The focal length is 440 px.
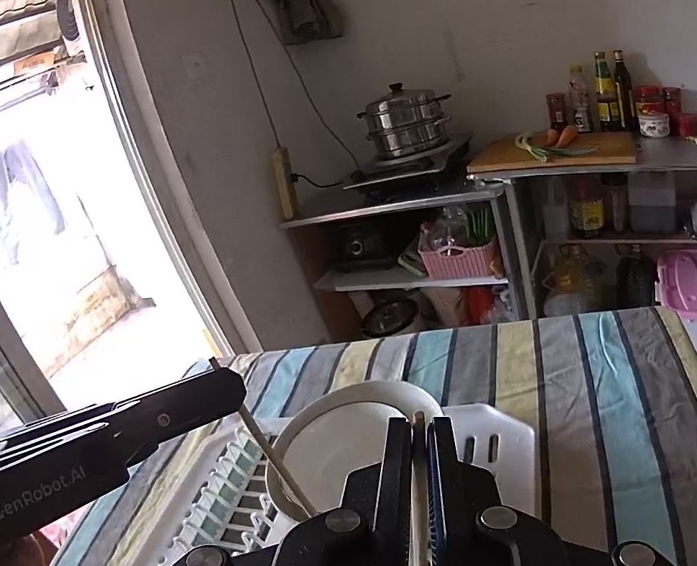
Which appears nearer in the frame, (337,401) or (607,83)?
(337,401)

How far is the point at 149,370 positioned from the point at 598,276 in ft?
7.922

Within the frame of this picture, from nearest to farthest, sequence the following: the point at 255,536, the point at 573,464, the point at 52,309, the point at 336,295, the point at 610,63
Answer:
the point at 573,464
the point at 255,536
the point at 610,63
the point at 336,295
the point at 52,309

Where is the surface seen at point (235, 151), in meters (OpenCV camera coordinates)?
(-0.354, -0.403, 1.294)

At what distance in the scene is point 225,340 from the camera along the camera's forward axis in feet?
4.526

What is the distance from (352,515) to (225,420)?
1.729 ft

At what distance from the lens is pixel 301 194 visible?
4.953ft

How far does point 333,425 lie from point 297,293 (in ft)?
3.788

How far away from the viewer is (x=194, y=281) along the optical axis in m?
1.296

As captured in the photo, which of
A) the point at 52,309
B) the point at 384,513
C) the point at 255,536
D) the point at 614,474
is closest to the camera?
the point at 384,513

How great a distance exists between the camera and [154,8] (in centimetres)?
101.6

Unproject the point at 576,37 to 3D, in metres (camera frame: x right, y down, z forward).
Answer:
(0.677, -0.801, 1.108)

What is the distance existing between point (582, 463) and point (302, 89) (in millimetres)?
1527

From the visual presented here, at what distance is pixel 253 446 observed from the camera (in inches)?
18.52

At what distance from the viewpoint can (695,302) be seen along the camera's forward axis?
916 millimetres

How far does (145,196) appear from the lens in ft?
3.964

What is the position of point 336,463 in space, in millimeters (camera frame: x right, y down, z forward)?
(-13, 153, 358)

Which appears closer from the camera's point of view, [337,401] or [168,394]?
[168,394]

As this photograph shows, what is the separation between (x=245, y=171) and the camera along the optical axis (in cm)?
132.6

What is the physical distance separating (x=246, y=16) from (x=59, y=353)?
119.65 inches

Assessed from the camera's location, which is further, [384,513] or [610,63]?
[610,63]

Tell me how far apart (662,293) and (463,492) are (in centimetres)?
123.2

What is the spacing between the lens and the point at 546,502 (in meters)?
0.295
